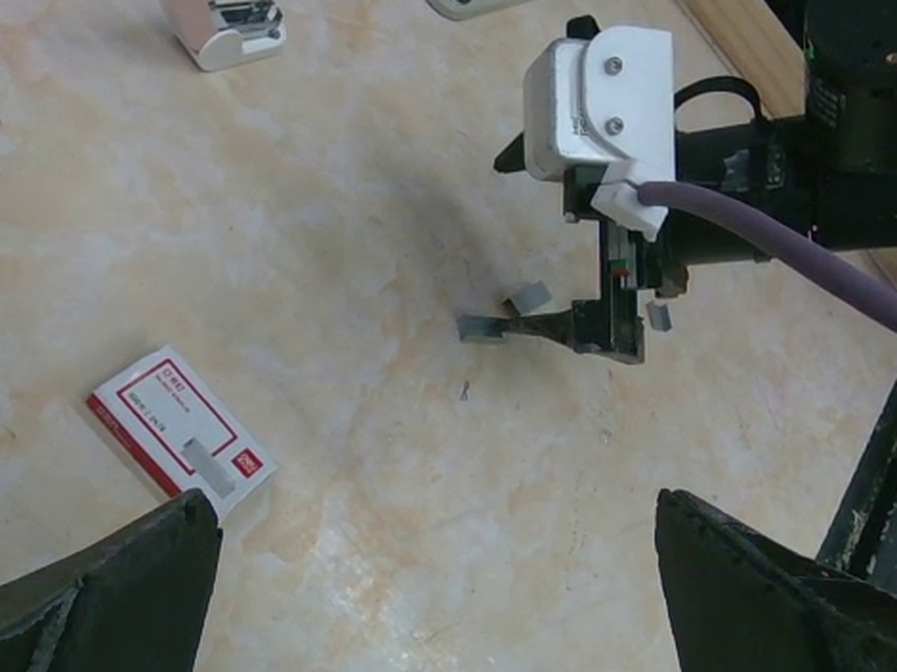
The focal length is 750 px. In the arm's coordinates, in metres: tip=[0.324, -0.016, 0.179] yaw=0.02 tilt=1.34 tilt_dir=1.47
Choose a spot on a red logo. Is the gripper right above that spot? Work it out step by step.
Red logo: pixel (247, 462)
Spot straight below the gripper: (249, 634)
Offset right in the image ≈ -0.011 m
Offset up in the image ≈ 0.064 m
Image right, in the arm's axes = (cos(yaw), sin(yaw)) = (cos(0.02), sin(0.02)) = (1.000, 0.020)
Image up, in the arm's axes = (-sin(yaw), cos(yaw)) = (-0.020, 1.000)
Move = offset right × image right + offset up × image up = -0.011 × (1.000, 0.020) + 0.064 × (-0.020, 1.000) = (-0.012, 0.064) m
Goal = tip + move = (0.324, -0.016) + (-0.012, 0.064) = (0.312, 0.048) m
Distance to move = √((-0.012)² + 0.064²) = 0.065 m
Lined up (within 0.02 m)? 0.065 ≥ 0.02, so no
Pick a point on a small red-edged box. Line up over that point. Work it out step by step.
Small red-edged box: pixel (159, 409)
Spot straight below the gripper: (249, 634)
Offset right in the image ≈ -0.047 m
Offset up in the image ≈ 0.079 m
Image right, in the arm's axes = (cos(yaw), sin(yaw)) = (cos(0.02), sin(0.02)) = (1.000, 0.020)
Image up, in the arm's axes = (-sin(yaw), cos(yaw)) = (-0.020, 1.000)
Move = offset right × image right + offset up × image up = -0.047 × (1.000, 0.020) + 0.079 × (-0.020, 1.000) = (-0.049, 0.078) m
Goal = tip + move = (0.324, -0.016) + (-0.049, 0.078) = (0.275, 0.062) m
Distance to move = √((-0.049)² + 0.078²) = 0.092 m
Already lined up (within 0.02 m)? 0.092 ≥ 0.02, so no
